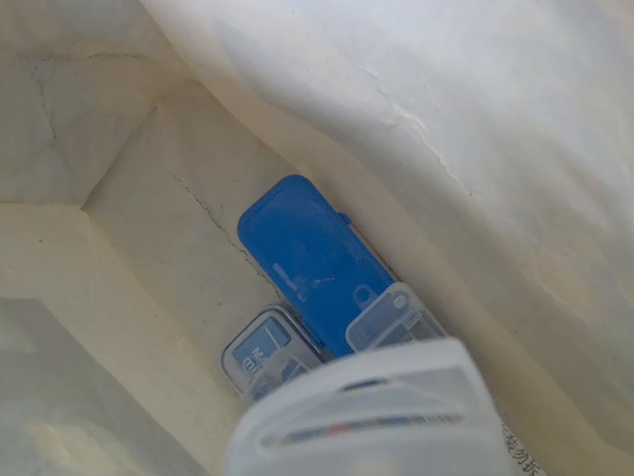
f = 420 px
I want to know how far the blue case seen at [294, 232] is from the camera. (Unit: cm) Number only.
22.9
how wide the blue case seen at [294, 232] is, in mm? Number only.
49
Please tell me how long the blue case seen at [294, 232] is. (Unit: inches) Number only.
3.1
